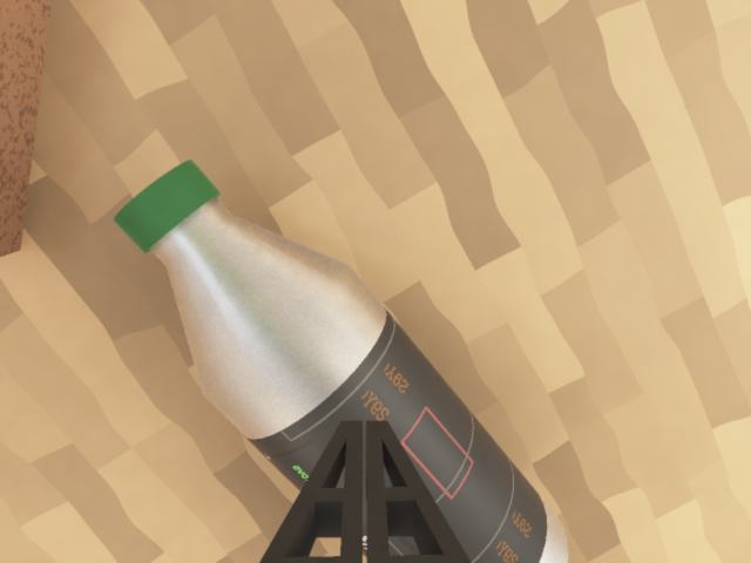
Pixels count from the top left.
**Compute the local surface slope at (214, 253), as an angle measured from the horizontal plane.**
32 deg.

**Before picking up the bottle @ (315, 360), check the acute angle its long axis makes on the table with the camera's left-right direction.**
52 deg.

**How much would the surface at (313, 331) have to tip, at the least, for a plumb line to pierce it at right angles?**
27 deg.

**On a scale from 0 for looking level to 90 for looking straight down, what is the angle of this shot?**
74 deg.

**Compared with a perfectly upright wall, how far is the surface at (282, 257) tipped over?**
28 deg.

